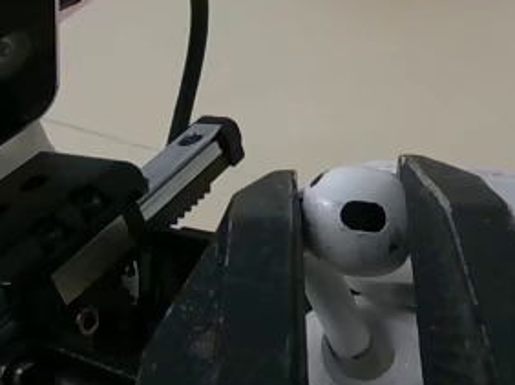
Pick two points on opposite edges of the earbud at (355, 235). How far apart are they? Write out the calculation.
Physical span ≈ 1.4 cm
Edges: (355, 166), (355, 276)
Span in pixels = 276 − 166 = 110 px
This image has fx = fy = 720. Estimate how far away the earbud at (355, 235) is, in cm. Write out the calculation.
Depth = focal length × physical span / span in pixels = 720 × 1.4 / 110 = 9.2 cm
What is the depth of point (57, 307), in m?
0.130
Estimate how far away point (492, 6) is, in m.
0.507
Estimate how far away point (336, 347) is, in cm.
9.6
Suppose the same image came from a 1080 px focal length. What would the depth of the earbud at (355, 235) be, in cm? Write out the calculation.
Depth = focal length × physical span / span in pixels = 1080 × 1.4 / 110 = 13.7 cm
